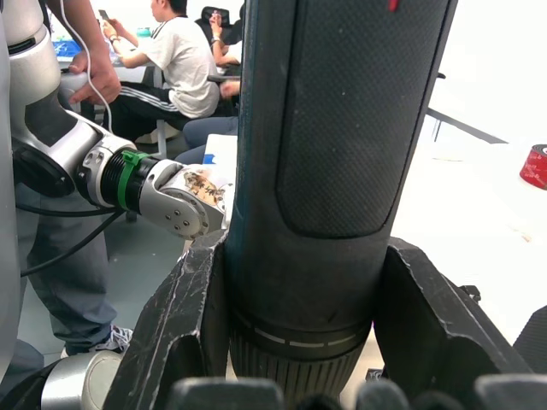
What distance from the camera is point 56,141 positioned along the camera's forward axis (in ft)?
0.982

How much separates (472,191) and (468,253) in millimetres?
198

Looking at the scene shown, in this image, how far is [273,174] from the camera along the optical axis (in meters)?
0.060

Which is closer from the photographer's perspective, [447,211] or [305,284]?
[305,284]

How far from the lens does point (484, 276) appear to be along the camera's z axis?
0.335 meters

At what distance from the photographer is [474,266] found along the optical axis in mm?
348

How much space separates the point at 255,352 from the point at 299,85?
6.0 centimetres

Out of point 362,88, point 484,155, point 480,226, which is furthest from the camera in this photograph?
point 484,155

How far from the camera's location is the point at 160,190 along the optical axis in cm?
28.4

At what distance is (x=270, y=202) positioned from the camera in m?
0.062

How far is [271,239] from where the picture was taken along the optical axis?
0.212ft

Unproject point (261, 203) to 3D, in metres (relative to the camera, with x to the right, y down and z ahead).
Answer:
(-0.002, 0.000, 0.063)

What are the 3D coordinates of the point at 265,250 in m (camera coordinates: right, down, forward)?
(-0.002, 0.009, 0.066)

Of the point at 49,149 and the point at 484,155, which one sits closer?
the point at 49,149

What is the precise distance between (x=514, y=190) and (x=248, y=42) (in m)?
0.633

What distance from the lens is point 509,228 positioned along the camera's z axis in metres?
0.429

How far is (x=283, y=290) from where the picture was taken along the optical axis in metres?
0.068

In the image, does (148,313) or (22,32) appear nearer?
(148,313)

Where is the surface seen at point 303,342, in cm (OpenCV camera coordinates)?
(0.7, 3.1, 7.4)

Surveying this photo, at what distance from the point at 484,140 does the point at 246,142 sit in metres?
1.127

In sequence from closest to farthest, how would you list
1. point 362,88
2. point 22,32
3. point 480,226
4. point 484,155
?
1. point 362,88
2. point 22,32
3. point 480,226
4. point 484,155

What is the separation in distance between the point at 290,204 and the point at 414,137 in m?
0.026

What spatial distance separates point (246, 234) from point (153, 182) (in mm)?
237
